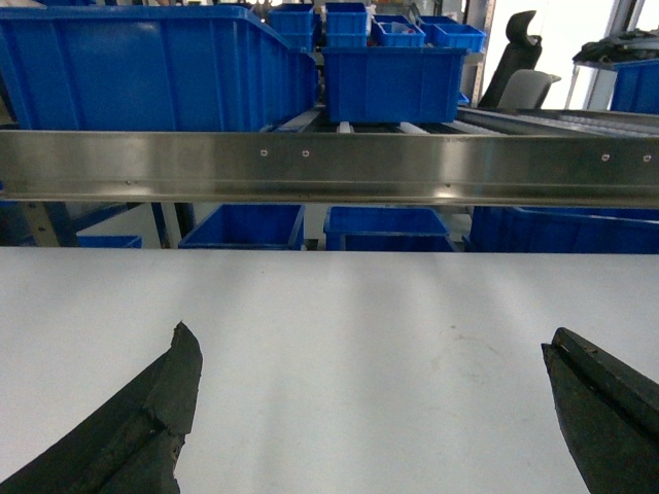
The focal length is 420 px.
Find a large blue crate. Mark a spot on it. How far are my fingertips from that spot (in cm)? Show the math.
Where the fingertips would meet: pixel (376, 351), depth ≈ 10.0 cm
Large blue crate: pixel (374, 84), depth ≈ 97.4 cm
Forward = object depth - fingertip depth = 97.4 - 10.0 = 87.4 cm
Right of the fingertips ≈ 7.0 cm
Down from the fingertips ≈ -42.3 cm
Total distance = √(forward² + right² + down²) = √(87.4² + 7.0² + (-42.3)²) = 97.4 cm
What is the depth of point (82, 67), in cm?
53.9
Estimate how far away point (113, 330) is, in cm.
48.5
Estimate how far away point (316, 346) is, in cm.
46.5
